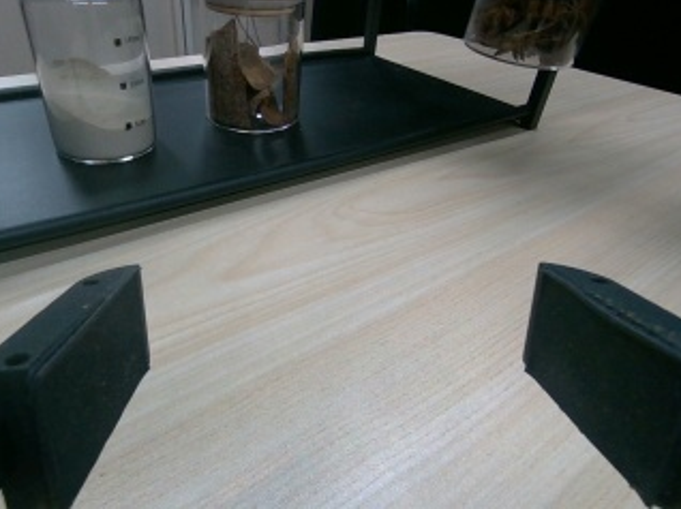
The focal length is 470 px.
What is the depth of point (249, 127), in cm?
30.2
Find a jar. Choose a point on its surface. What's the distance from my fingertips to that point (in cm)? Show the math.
Where the fingertips would meet: at (338, 283), depth ≈ 11.4 cm
Jar: at (253, 22), depth ≈ 26.5 cm
Ahead = object depth - fingertip depth = 26.5 - 11.4 = 15.1 cm
Right of the fingertips ≈ -3.6 cm
Down from the fingertips ≈ -13.9 cm
Straight-line distance = √(ahead² + right² + down²) = √(15.1² + (-3.6)² + (-13.9)²) = 20.8 cm
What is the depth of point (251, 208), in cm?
24.5
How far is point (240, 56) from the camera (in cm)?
27.8
